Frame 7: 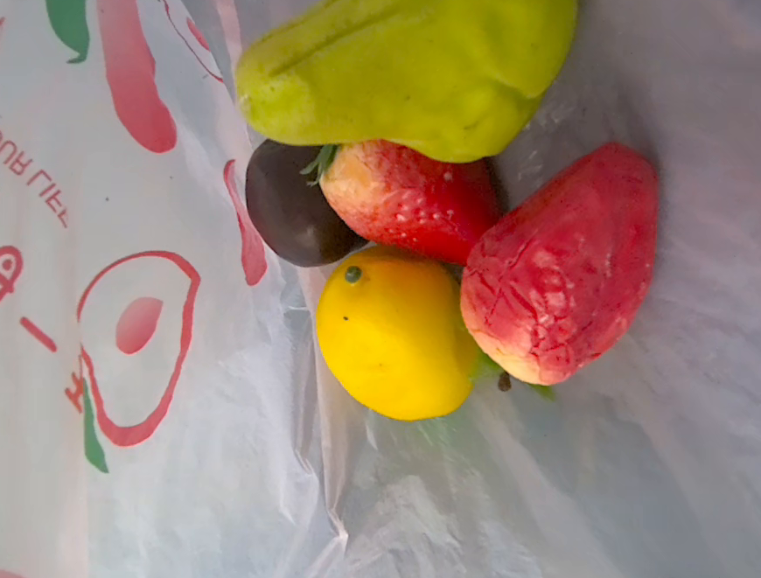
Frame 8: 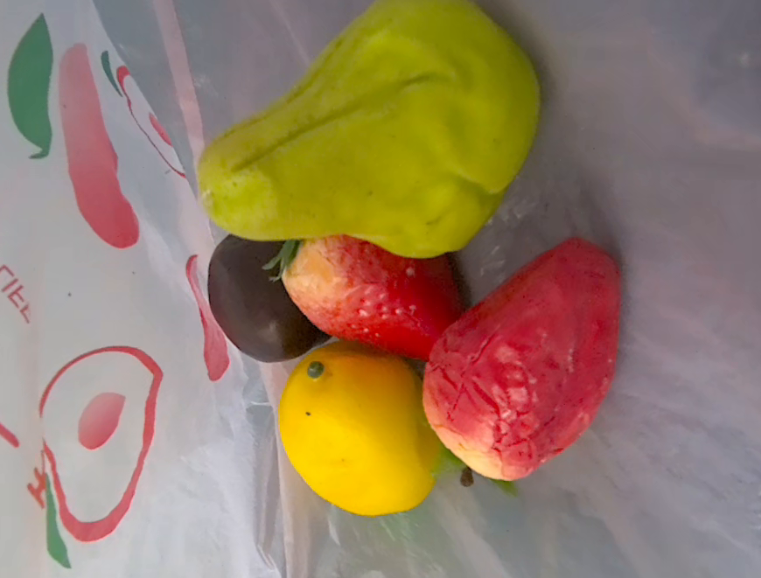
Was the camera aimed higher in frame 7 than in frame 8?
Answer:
no
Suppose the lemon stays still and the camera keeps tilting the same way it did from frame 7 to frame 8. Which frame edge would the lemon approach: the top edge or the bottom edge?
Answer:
the bottom edge
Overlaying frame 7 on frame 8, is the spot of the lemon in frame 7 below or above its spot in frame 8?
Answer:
above
